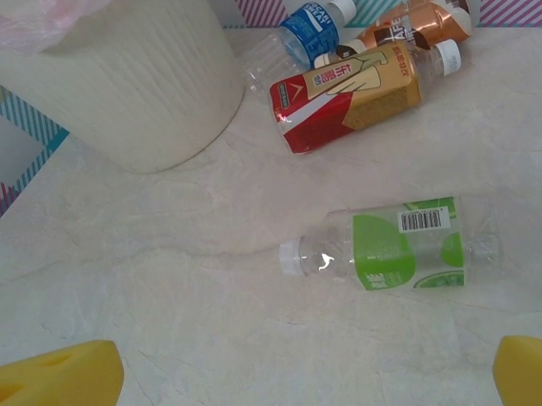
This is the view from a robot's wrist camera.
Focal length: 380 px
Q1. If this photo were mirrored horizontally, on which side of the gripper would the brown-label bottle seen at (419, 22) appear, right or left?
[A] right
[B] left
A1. [B]

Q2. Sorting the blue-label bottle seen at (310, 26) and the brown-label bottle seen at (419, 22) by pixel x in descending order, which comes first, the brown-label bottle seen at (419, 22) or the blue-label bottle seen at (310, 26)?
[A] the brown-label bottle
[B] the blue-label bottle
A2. [A]

